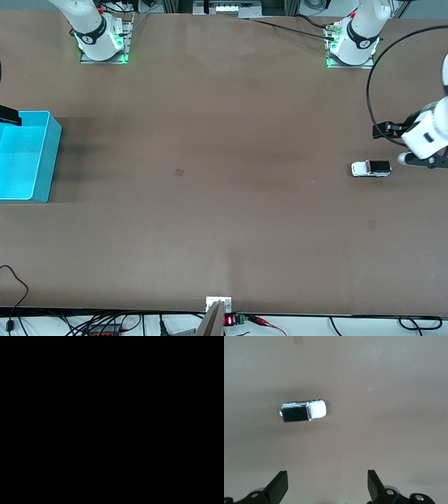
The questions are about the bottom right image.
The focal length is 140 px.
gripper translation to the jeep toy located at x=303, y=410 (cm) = 8.5 to the left; 7.2 up; 22.6 forward
